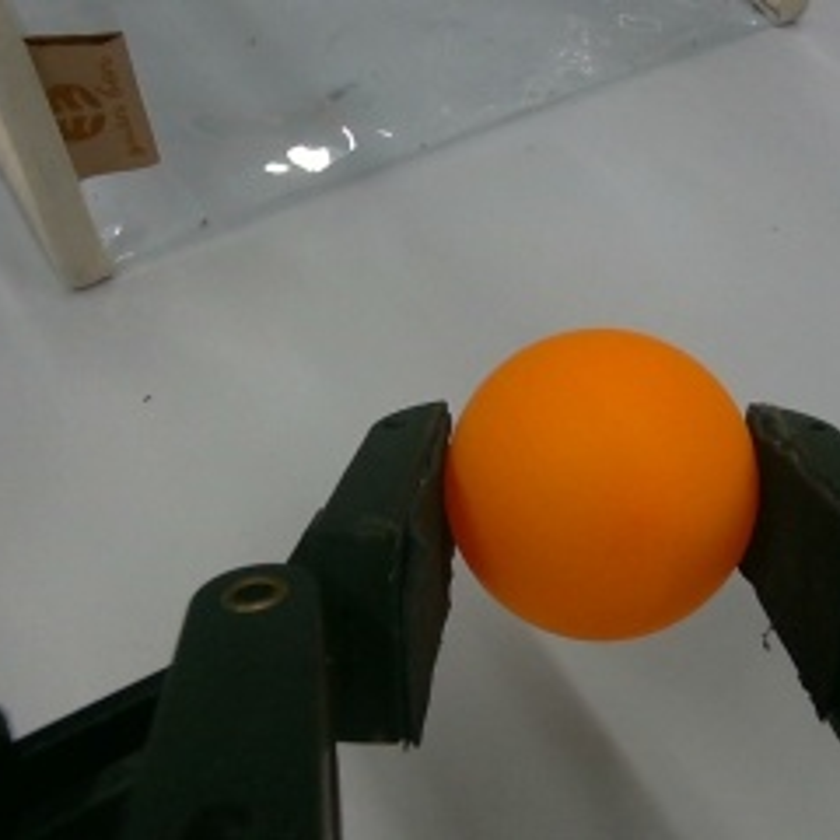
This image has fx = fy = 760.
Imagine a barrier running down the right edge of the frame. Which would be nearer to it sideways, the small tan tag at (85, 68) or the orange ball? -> The orange ball.
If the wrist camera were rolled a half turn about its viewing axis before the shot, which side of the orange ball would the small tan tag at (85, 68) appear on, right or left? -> Right.
